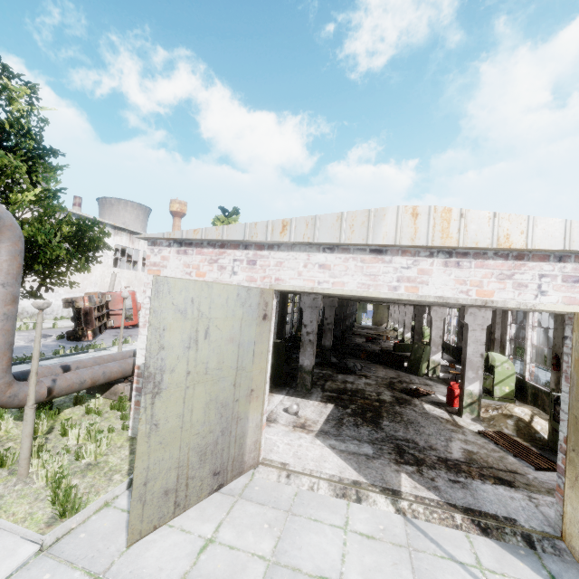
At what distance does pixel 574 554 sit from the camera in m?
4.56

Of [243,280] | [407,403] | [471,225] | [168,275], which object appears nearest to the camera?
[471,225]

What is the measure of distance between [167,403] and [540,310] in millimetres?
11720

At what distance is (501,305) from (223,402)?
5.42m

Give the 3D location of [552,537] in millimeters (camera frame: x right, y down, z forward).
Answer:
(4472, 4225, 4926)

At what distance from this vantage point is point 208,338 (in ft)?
16.5

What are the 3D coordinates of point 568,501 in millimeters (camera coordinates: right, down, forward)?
(4617, 3509, 4789)

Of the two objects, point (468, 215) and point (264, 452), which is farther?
point (264, 452)

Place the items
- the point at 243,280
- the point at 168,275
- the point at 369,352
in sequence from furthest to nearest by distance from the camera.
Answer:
the point at 369,352, the point at 168,275, the point at 243,280

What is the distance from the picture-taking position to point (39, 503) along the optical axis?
4.88 m

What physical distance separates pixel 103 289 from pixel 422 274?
33.1m

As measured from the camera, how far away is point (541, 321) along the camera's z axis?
2903 cm

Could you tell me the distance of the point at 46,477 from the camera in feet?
17.6

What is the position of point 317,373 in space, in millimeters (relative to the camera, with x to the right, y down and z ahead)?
(1453, 4266, 14758)

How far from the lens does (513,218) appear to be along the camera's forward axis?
5.11 meters

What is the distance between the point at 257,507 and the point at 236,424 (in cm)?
143

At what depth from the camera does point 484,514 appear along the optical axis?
5387 mm

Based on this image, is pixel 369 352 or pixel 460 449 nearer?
pixel 460 449

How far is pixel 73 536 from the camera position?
4316mm

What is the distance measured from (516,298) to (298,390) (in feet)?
27.7

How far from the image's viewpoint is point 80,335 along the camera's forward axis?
17.9 meters

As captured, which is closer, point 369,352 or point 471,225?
point 471,225

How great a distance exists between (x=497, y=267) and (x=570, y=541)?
4.58 metres
